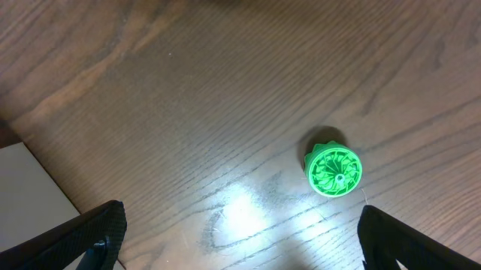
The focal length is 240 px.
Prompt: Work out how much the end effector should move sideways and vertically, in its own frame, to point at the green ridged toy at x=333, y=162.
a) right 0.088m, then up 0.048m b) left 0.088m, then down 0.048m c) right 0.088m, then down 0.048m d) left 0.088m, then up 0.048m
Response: c

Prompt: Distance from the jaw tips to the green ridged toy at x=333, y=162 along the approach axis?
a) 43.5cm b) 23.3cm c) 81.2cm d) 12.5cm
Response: d

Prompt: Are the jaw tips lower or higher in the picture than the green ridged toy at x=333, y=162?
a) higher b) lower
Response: b

